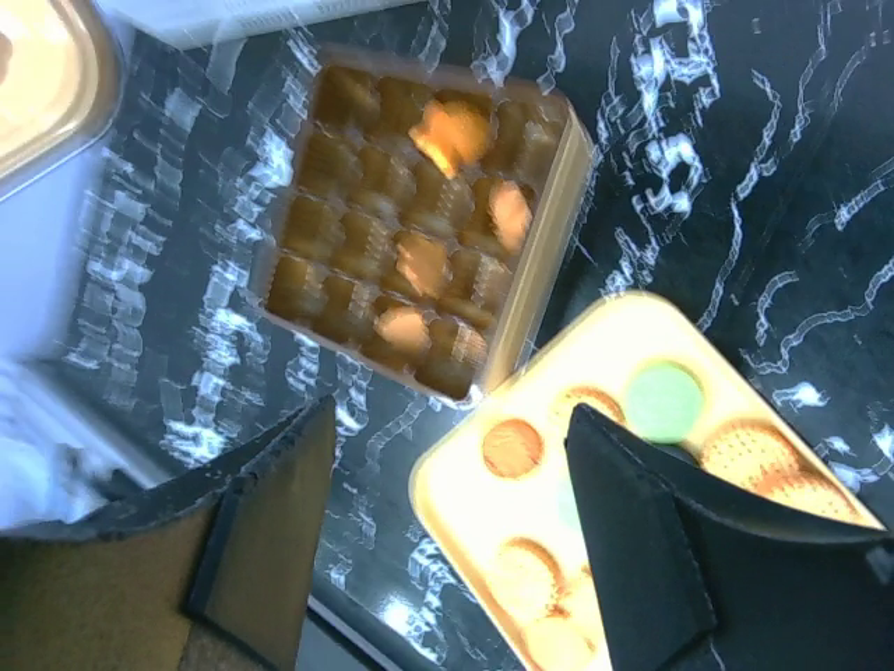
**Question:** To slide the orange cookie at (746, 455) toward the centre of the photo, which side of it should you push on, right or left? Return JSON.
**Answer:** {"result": "right"}

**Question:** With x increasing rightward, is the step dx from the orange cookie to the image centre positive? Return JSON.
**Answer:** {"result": "no"}

